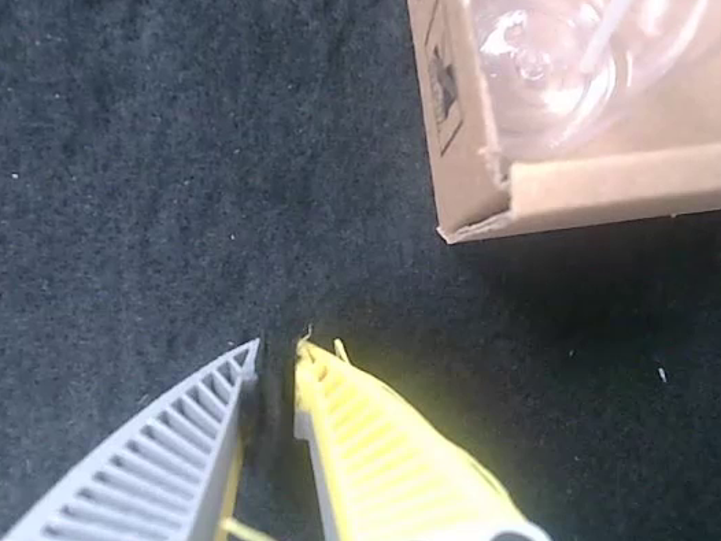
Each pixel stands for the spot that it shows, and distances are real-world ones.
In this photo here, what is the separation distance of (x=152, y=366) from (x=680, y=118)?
0.130 m

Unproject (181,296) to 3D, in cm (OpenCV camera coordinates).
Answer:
(-4.0, 0.6, 13.7)

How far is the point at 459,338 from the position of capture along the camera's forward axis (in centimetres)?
13.8

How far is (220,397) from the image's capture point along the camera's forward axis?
111 mm

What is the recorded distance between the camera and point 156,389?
0.442ft

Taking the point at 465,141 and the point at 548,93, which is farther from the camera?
the point at 548,93

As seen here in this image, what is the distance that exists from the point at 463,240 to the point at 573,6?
0.061 m

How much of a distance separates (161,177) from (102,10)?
0.041 m

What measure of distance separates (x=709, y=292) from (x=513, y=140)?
55 millimetres

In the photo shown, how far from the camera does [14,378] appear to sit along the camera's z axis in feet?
0.439

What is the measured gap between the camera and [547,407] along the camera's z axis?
13.8cm

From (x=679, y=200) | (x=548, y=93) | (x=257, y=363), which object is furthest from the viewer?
(x=548, y=93)

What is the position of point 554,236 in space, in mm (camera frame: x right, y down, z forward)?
(43, -8, 141)

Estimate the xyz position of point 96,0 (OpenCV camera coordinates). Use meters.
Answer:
(-0.060, -0.062, 0.140)

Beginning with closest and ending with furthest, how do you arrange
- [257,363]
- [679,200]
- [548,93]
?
[679,200], [257,363], [548,93]

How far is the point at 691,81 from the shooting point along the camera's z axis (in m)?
0.145

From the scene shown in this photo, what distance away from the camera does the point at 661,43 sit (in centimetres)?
14.6

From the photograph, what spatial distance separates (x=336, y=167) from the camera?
0.140 m

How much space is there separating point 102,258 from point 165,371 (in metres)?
0.029

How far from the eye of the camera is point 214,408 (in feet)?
0.349

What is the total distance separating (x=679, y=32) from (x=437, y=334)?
0.090 meters

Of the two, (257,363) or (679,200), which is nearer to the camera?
(679,200)
